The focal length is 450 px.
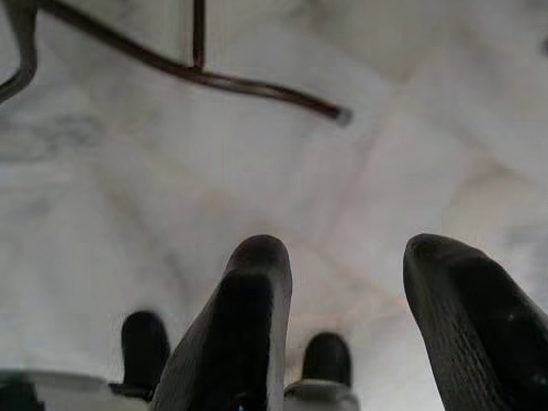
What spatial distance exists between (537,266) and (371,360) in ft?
0.892

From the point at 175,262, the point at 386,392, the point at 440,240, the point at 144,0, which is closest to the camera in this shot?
the point at 440,240

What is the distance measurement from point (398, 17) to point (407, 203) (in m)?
0.355

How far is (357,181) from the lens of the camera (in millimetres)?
670

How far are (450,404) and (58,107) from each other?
0.875 m

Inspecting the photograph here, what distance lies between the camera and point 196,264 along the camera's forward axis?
27.13 inches

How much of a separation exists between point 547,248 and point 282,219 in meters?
0.385

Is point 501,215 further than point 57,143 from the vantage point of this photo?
No

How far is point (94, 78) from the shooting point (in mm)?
823

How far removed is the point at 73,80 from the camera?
0.830 meters

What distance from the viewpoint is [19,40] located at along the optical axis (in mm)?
565

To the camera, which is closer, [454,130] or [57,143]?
[454,130]

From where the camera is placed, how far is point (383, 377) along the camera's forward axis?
0.610 m

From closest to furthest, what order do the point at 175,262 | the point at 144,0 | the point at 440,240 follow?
the point at 440,240, the point at 175,262, the point at 144,0

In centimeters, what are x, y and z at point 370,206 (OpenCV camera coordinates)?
(14.6, 0.1, 65.9)

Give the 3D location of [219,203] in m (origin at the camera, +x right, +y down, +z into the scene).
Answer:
(-0.084, -0.002, 0.702)

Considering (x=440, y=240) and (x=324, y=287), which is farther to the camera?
(x=324, y=287)

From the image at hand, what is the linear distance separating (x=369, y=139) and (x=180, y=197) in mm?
310

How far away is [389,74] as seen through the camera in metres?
0.721

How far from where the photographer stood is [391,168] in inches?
26.21

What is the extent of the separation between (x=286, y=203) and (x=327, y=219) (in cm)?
6.8

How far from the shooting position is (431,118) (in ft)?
2.233

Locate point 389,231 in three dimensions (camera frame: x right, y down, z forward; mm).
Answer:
(171, 38, 647)
